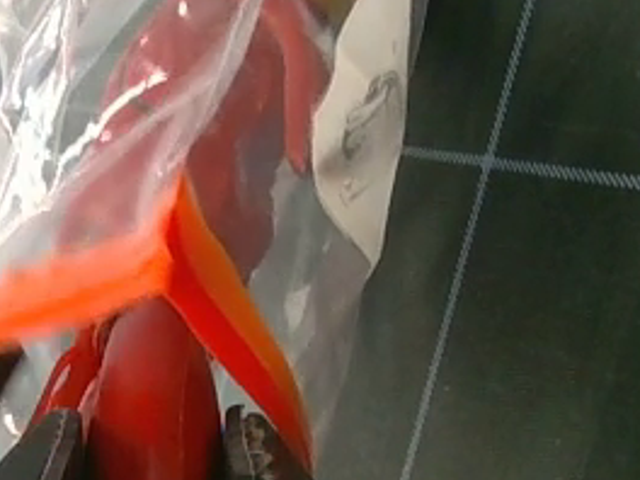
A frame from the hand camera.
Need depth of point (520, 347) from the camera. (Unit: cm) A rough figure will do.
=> About 24 centimeters.
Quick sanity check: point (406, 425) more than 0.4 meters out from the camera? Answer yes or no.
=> No.
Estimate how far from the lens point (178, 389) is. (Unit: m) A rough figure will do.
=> I'd say 0.13 meters.
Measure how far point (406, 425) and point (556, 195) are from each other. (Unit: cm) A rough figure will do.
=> Around 8 centimeters.
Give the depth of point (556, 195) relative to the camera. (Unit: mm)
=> It's roughly 242 millimeters from the lens.
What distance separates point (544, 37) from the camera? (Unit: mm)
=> It's about 253 millimeters away.
